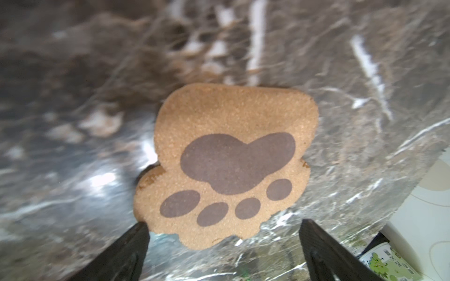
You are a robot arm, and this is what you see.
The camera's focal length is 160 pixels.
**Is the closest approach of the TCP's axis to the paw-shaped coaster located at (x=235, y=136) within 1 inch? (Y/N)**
N.

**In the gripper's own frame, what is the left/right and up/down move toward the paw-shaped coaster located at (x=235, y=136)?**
Right: 0.005 meters; up: 0.053 meters.

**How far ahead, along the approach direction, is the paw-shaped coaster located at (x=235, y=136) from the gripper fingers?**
0.011 meters.

